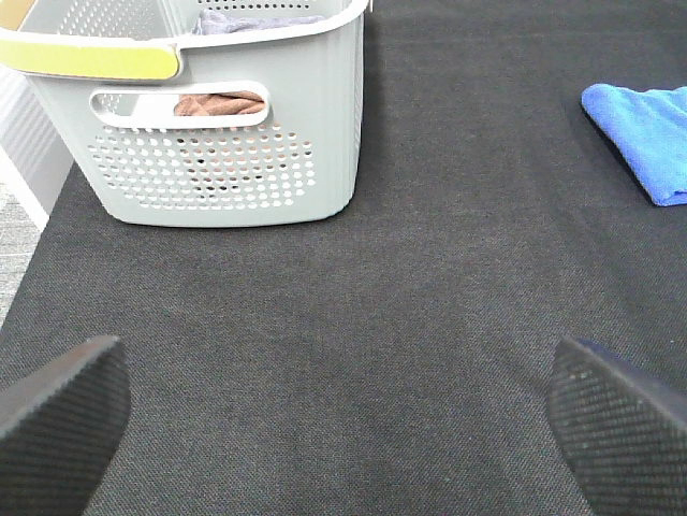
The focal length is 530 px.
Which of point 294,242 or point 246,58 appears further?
point 294,242

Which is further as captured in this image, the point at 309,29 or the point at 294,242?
the point at 294,242

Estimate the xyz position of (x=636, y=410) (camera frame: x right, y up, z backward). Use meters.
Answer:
(0.051, -0.030, -0.092)

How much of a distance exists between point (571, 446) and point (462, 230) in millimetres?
321

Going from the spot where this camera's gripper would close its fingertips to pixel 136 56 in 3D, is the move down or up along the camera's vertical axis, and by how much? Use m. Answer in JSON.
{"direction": "up", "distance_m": 0.132}

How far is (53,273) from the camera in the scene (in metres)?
0.426

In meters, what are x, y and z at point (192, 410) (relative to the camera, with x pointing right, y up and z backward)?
(-0.097, -0.114, -0.347)

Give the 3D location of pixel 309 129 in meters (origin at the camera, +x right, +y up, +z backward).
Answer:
(-0.021, 0.070, -0.355)

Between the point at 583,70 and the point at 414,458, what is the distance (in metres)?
0.435

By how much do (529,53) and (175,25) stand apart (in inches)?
15.09

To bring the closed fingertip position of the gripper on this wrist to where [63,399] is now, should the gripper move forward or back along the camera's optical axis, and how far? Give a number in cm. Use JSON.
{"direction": "back", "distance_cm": 2.9}

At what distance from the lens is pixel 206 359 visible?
0.369 metres

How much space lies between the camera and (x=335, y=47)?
31.3 centimetres

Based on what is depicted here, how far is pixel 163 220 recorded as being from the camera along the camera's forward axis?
43.4 cm

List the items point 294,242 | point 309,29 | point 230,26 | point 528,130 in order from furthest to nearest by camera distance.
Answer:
point 230,26
point 528,130
point 294,242
point 309,29

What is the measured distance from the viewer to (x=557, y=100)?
1.721 feet

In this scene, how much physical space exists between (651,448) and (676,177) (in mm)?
403

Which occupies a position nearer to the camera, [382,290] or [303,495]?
[303,495]

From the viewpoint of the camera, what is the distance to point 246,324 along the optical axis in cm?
38.5

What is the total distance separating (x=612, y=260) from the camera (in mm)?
401

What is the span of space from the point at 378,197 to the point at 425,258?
0.245ft

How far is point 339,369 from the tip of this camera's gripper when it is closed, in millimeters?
244

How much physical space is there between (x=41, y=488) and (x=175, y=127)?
0.292m

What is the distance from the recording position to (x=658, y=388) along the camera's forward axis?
0.095 metres

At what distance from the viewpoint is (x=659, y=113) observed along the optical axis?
469 millimetres

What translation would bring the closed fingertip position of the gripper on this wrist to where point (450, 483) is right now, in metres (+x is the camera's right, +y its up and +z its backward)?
(0.063, -0.112, -0.189)

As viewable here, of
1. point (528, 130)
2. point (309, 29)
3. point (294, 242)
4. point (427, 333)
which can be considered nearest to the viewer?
point (309, 29)
